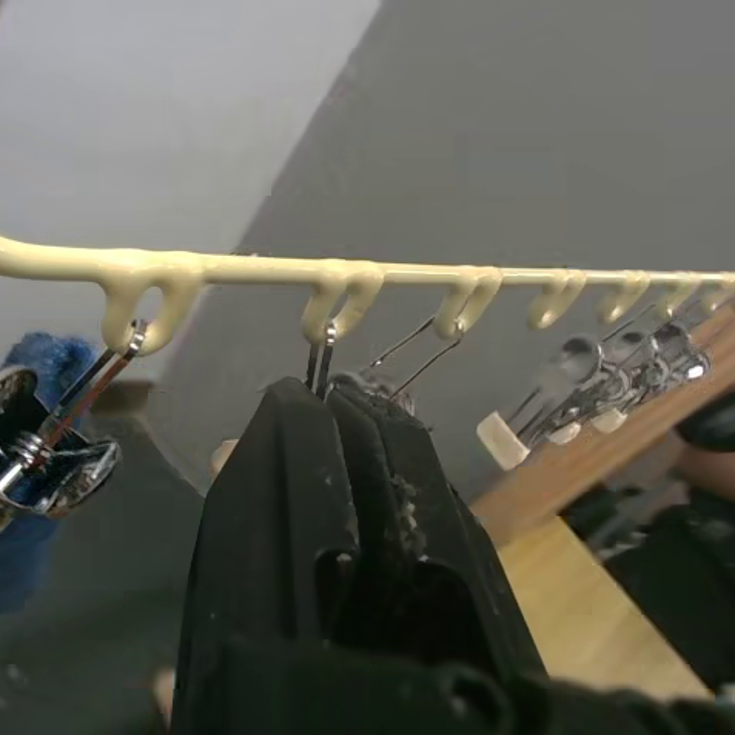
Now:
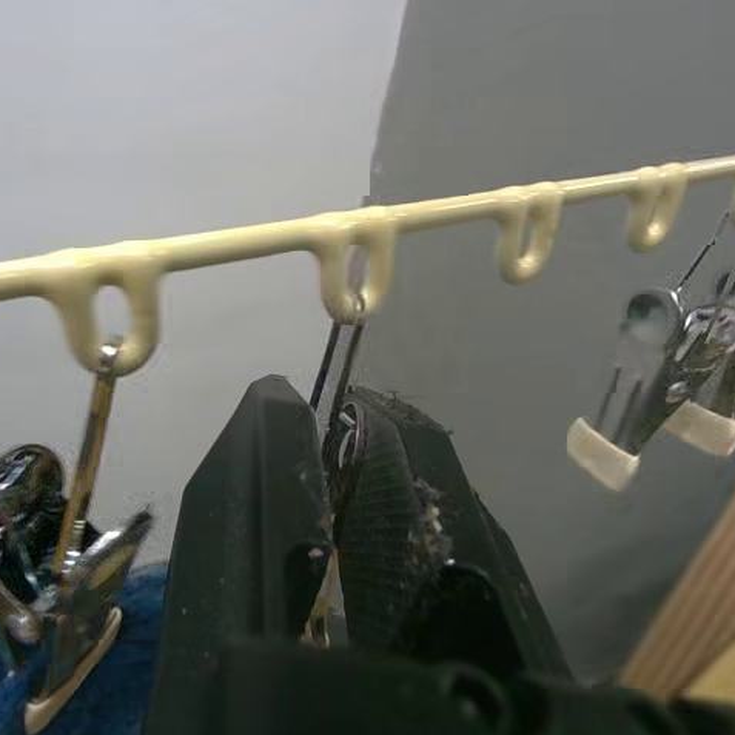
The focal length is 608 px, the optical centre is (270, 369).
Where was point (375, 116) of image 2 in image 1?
[362, 30]
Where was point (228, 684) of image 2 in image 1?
on the gripper
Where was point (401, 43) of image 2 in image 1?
out of view
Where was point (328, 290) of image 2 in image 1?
moved
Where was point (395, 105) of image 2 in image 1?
[385, 28]
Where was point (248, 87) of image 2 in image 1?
out of view
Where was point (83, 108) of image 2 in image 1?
out of view
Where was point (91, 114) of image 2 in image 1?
out of view
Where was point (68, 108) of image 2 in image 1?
out of view
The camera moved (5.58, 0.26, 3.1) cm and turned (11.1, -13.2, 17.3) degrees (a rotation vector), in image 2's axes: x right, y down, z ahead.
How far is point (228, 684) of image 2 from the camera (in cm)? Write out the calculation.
Same point in image 1: it moves with the camera, so can't triangulate
Depth by eye ≈ 4.8 cm
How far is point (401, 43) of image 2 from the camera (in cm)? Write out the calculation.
Same point in image 1: out of view, so can't triangulate
Depth by eye ≈ 80.4 cm
